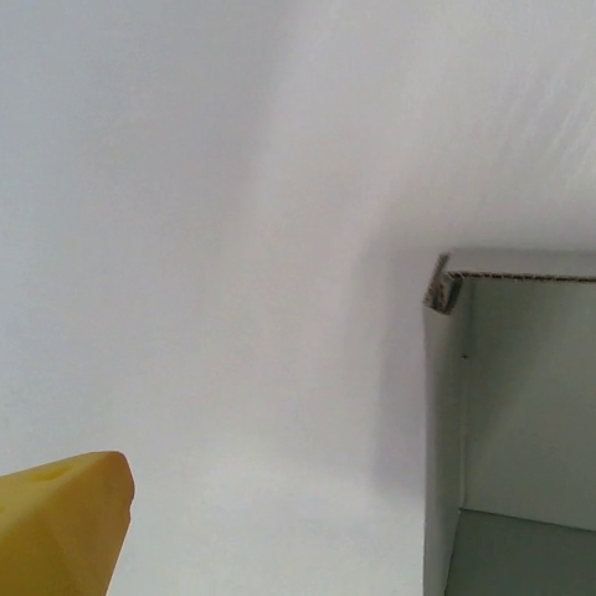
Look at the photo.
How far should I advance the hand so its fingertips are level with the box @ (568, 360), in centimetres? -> 5.9 cm.
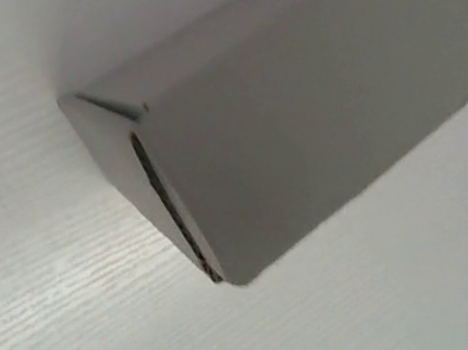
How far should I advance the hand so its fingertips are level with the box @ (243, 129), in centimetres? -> 3.3 cm.
